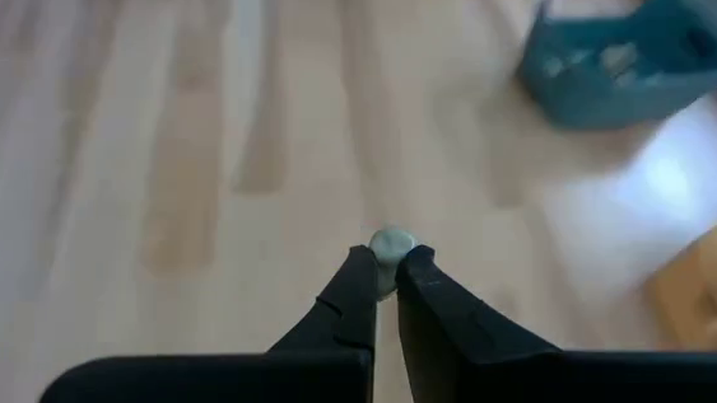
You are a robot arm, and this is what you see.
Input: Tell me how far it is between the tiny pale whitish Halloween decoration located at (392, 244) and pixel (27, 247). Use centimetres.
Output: It's about 22.7 cm.
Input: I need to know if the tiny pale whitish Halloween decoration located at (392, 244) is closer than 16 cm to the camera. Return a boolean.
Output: True
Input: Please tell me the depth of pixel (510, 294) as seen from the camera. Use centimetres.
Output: The depth is 25.0 cm.
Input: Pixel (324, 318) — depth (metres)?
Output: It's 0.069 m away.
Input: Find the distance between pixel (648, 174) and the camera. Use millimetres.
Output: I'd say 319 mm.
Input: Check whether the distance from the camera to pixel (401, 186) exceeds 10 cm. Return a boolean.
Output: True
